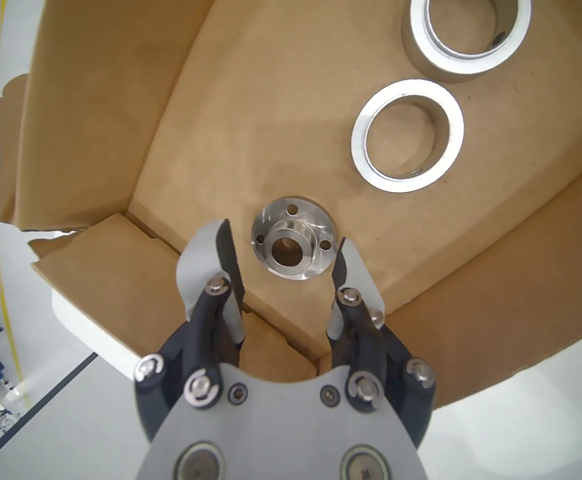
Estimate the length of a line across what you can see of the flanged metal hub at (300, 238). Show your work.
Physical size ≈ 5.2 cm
Edges: (251, 238), (336, 238)
Apparent size = 336 − 251 = 85 px
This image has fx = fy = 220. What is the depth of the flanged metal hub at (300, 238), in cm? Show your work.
Depth = focal length × physical size / apparent size = 220 × 5.2 / 85 = 13.5 cm
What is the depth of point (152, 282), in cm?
15.2
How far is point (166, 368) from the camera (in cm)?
6.6
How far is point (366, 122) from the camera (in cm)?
9.9
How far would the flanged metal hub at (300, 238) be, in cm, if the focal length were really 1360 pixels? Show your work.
Depth = focal length × physical size / apparent size = 1360 × 5.2 / 85 = 83.2 cm
